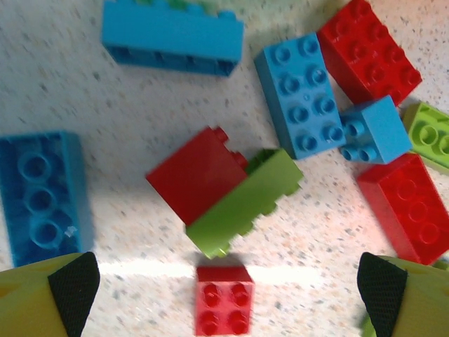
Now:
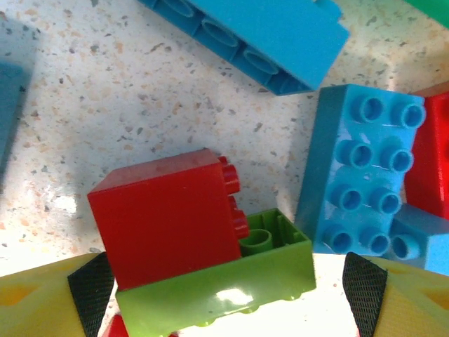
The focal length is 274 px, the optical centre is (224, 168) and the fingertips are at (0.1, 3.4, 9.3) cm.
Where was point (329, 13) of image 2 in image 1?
[227, 18]
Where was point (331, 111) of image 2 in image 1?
[263, 69]
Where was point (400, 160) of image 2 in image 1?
[321, 75]
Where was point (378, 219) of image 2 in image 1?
[327, 119]
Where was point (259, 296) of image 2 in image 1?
[269, 198]
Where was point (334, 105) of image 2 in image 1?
[263, 65]
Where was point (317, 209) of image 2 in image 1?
[287, 133]
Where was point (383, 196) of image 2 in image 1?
[321, 103]
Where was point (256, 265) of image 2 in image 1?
[259, 178]
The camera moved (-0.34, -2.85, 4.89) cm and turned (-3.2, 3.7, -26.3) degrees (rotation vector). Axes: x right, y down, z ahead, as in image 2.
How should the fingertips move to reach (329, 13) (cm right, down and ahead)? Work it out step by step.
Match in image 1: (227, 18)
Lens distortion: small
Without the rotation = (227, 18) rotated by (3.2, -3.7, 26.3) degrees = (281, 13)
Disparity in x = 281 - 329 = -48 px
Pixels from centre = 281 - 224 = 57 px
Depth = (focal length * move right - pixels from centre * move ahead) / disparity = (274 * (-0.34) - 57 * 4.89) / (-48) = (-93.16 - 278.73) / (-48) = -371.89 / (-48) = 7.7 cm
Right of the camera = (x - centre x) * depth / focal length = (329 - 224) * 7.7 / 274 = 3.0 cm
Down from the camera = (y - centre y) * depth / focal length = (13 - 168) * 7.7 / 274 = -4.4 cm
Offset = (right, down, depth) - fingertips = (3.0, -4.4, 7.7) - (0.1, 3.4, 9.3) = (2.9, -7.8, -1.6) cm
Between the fingers? no
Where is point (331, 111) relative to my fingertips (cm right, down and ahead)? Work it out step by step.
Match in image 1: (263, 69)
Lens distortion: small
Without the rotation = (263, 69) rotated by (3.2, -3.7, 26.3) degrees = (290, 77)
Disparity in x = 290 - 331 = -41 px
Pixels from centre = 290 - 224 = 66 px
Depth = (focal length * move right - pixels from centre * move ahead) / disparity = (274 * (-0.34) - 66 * 4.89) / (-41) = (-93.16 - 322.74) / (-41) = -415.9 / (-41) = 10.1 cm
Right of the camera = (x - centre x) * depth / focal length = (331 - 224) * 10.1 / 274 = 3.9 cm
Down from the camera = (y - centre y) * depth / focal length = (111 - 168) * 10.1 / 274 = -2.1 cm
Offset = (right, down, depth) - fingertips = (3.9, -2.1, 10.1) - (0.1, 3.4, 9.3) = (3.8, -5.5, 0.8) cm
Between the fingers? no
